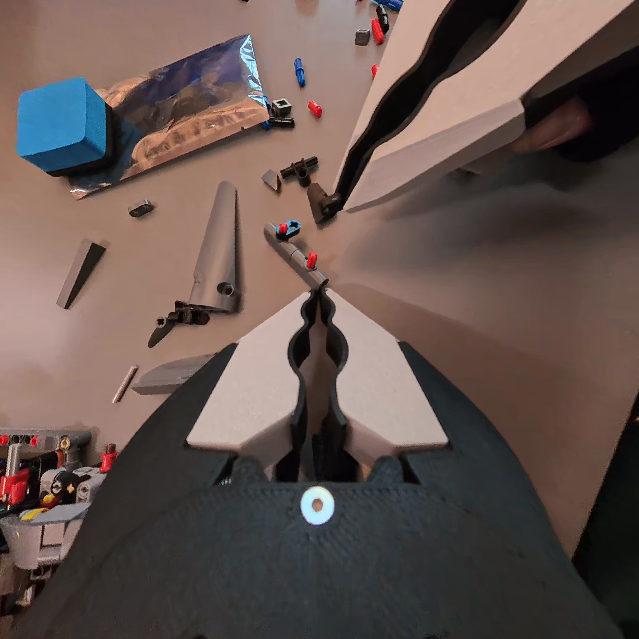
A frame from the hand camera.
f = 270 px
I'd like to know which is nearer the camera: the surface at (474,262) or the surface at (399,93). The surface at (399,93)
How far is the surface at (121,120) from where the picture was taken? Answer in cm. 19.0 cm
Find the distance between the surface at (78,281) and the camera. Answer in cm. 17.6 cm
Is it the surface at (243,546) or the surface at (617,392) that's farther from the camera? The surface at (617,392)
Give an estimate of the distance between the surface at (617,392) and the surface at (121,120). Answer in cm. 33.7 cm
